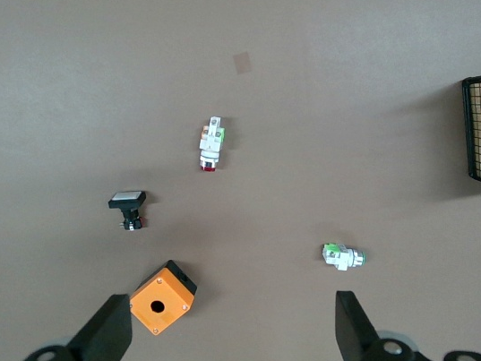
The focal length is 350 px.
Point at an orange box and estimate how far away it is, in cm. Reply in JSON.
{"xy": [163, 297], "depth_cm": 52.7}
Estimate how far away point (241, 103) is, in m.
0.535
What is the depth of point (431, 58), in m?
0.520
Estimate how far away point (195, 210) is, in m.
0.569
